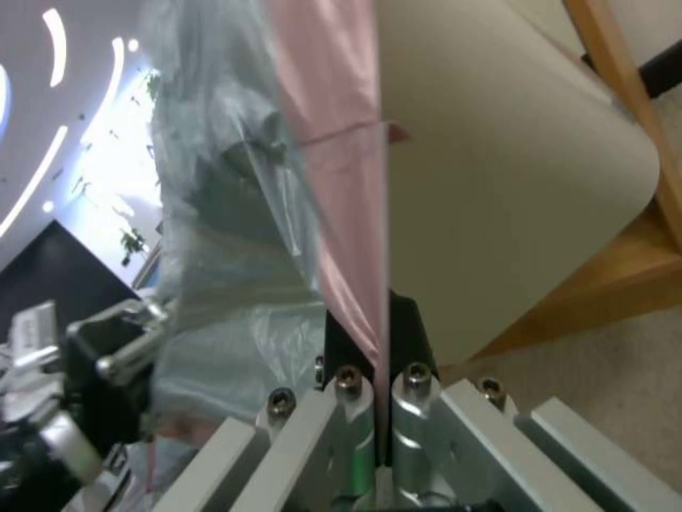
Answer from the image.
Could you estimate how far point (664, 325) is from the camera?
Point (664, 325) sits about 417 millimetres away.
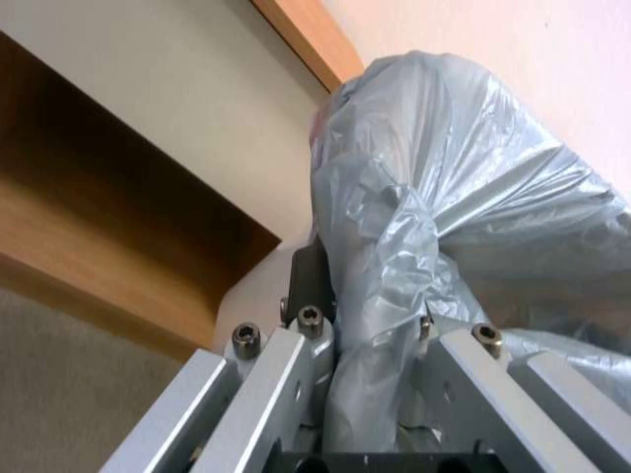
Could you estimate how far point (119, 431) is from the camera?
Point (119, 431) sits about 434 millimetres away.
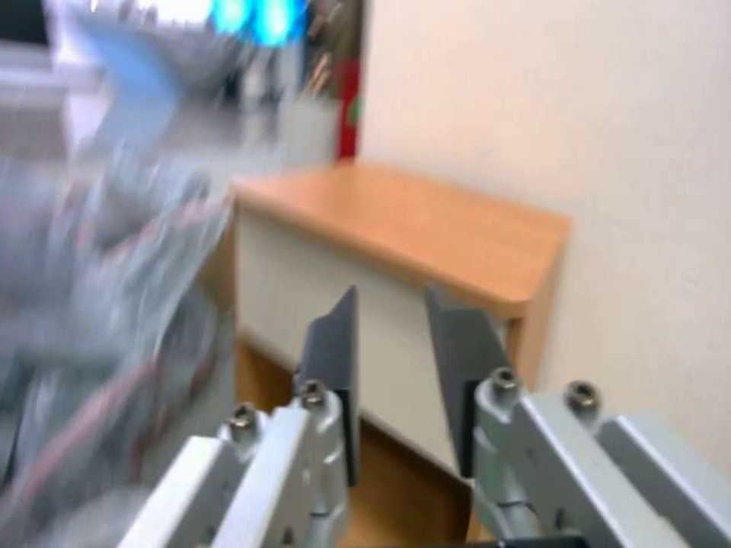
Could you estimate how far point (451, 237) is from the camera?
Point (451, 237) sits about 428 millimetres away.
